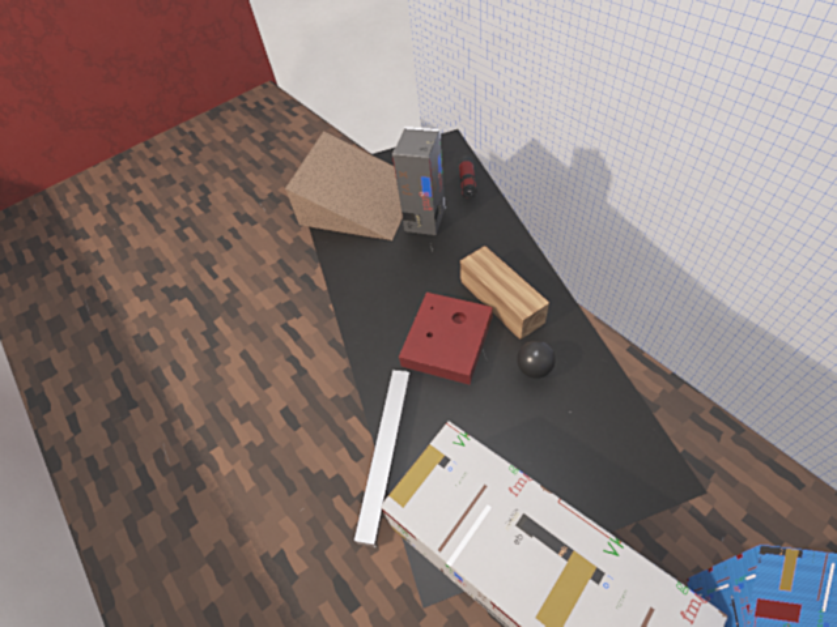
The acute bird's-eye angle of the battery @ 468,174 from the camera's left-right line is 89 deg.
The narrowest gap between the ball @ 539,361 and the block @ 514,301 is 0.8 in.
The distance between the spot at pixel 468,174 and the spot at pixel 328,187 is 7.8 in.
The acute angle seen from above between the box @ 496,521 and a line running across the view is 39 deg.
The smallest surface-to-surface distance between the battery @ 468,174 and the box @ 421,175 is 1.2 in.
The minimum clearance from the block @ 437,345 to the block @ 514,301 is 0.2 in.
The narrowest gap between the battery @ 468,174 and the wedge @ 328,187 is 2.4 in.
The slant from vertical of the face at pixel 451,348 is 90 deg.
